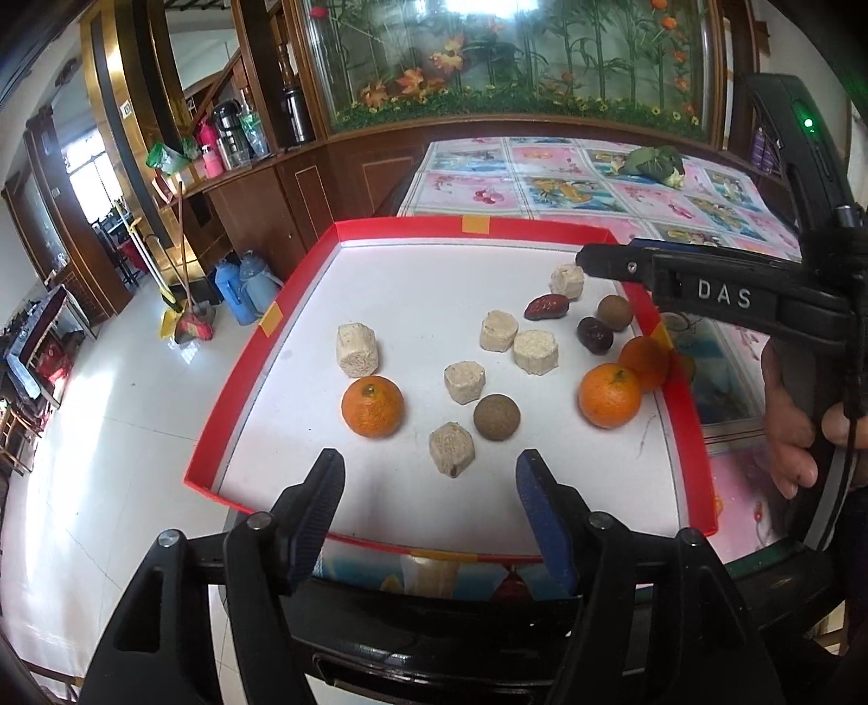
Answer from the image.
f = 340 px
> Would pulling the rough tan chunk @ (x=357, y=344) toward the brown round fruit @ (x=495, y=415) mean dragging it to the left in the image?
No.
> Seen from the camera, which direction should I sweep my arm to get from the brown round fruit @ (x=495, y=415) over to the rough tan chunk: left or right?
Left.
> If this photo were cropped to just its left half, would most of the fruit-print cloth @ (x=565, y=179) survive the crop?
No.
